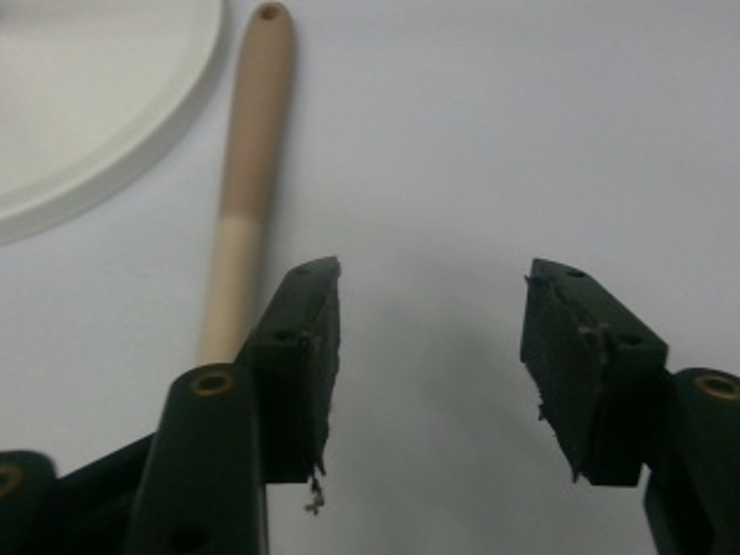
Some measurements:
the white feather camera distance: white feather not visible
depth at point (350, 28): 23 cm
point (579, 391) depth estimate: 8 cm
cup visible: no
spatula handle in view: yes
